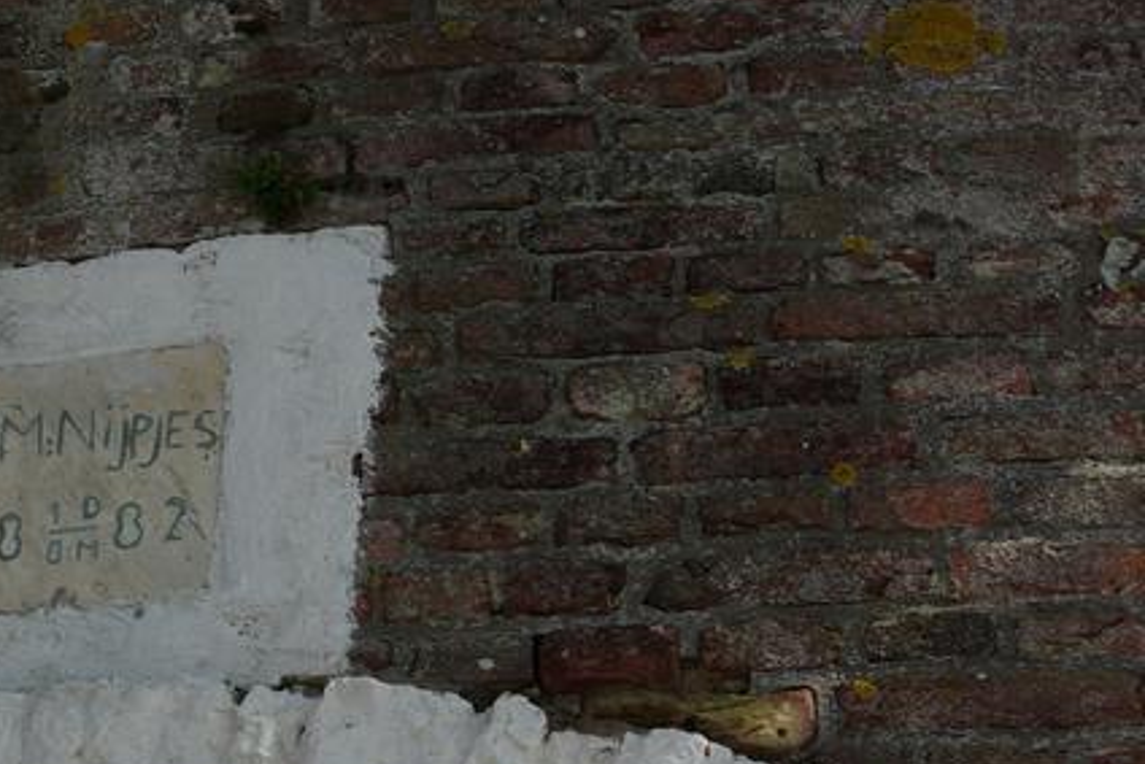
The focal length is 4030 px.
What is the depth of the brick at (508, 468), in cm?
312.7
